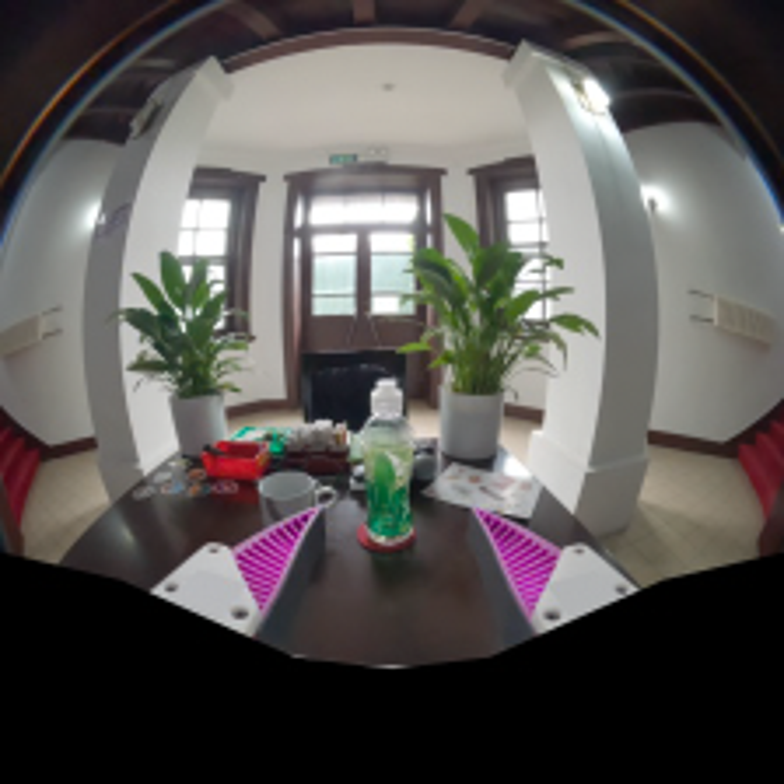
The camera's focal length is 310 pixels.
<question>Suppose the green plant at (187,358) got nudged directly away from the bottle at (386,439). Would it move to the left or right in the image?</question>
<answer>left</answer>
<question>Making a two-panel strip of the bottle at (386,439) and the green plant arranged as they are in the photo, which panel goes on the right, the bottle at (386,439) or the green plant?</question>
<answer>the bottle</answer>
